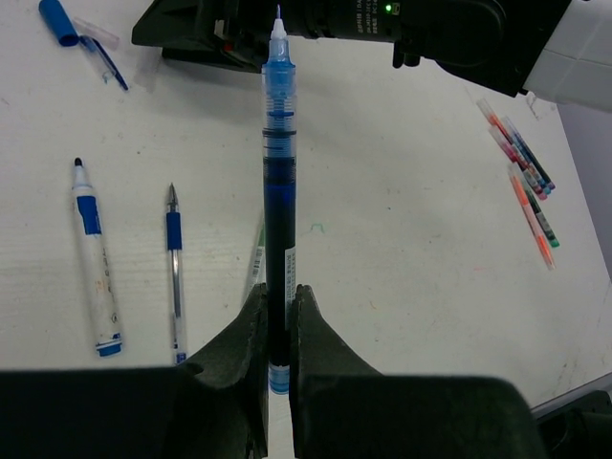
<question>Give the depth of pixel [511, 241] relative to the camera. No need to be exact.</question>
<answer>roughly 51 cm</answer>
<question>From the camera, how far is pixel [129, 86]? No need to be exact.</question>
<answer>roughly 30 cm</answer>
<question>Estimate depth: pixel [429, 244]. No need to be exact.</question>
<answer>roughly 43 cm</answer>
<question>camera to pixel [595, 282] distance pls
No need to be exact.</question>
<answer>roughly 59 cm</answer>
<question>In this picture, how far from the camera is pixel [64, 273]? No need to be exact.</question>
<answer>roughly 25 cm</answer>
<question>Estimate depth: pixel [586, 401]. No need to be exact.</question>
<answer>roughly 49 cm</answer>
<question>At what distance from the camera does pixel [195, 198] appear? No need to be exact.</question>
<answer>roughly 30 cm</answer>
